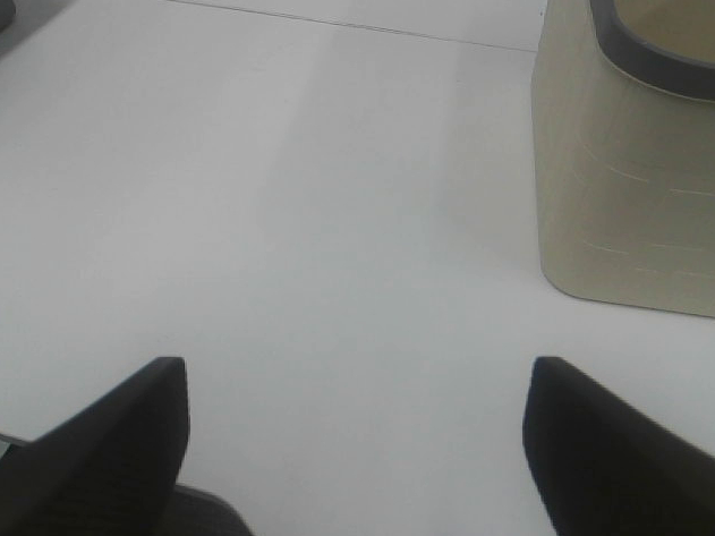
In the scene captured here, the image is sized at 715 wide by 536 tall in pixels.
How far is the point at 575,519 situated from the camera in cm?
10.1

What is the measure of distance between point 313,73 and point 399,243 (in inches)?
9.80

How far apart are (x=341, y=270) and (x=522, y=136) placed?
234 mm

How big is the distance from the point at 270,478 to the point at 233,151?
11.81 inches

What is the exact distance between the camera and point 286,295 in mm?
422

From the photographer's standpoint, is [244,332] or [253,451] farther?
[244,332]

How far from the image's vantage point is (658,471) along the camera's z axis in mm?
77

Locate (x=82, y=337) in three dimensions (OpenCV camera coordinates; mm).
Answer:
(-191, 48, 399)

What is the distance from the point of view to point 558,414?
10.6 cm

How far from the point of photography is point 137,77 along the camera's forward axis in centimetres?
58.9

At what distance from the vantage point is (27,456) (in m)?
0.079

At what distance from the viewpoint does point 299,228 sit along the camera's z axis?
0.463 meters

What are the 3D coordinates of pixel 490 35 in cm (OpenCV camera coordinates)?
(15.2, -26.6, 64.6)

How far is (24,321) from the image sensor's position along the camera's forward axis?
16.02 inches

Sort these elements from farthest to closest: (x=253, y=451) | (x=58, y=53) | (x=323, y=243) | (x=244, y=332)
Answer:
(x=58, y=53) > (x=323, y=243) > (x=244, y=332) > (x=253, y=451)

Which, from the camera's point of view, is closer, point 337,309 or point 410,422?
point 410,422

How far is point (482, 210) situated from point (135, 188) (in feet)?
0.975

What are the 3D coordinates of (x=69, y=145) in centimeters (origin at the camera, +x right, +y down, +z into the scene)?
(-26.4, -11.3, 52.2)

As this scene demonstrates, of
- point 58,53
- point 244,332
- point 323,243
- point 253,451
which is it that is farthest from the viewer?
point 58,53

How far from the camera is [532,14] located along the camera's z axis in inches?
26.58

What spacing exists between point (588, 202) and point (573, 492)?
11.34 inches

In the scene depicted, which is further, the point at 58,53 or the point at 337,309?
the point at 58,53

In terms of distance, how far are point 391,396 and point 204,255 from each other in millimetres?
184
